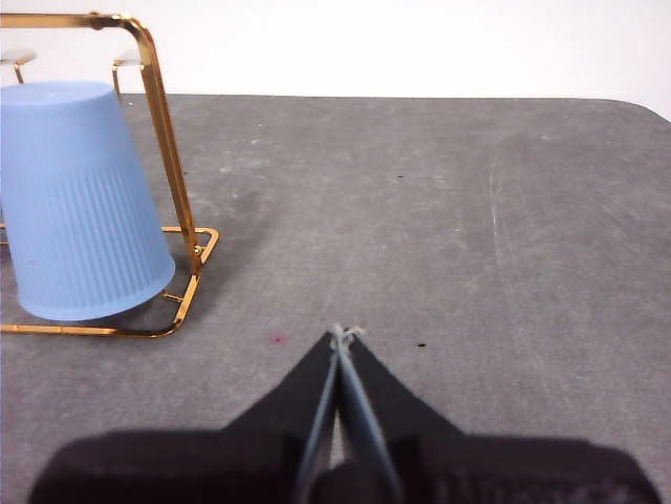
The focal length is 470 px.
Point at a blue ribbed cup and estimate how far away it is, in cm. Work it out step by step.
Position in the image: (91, 257)
Edges: (60, 82), (102, 315)
Apparent size = √((102 - 60)² + (315 - 82)²) = 237 px
Physical size ≈ 11.9 cm
Distance from the camera = focal length × physical size / apparent size = 470 × 11.9 / 237 = 23.6 cm
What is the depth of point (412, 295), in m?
0.33
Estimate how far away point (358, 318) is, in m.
0.31
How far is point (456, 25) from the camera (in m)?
0.66
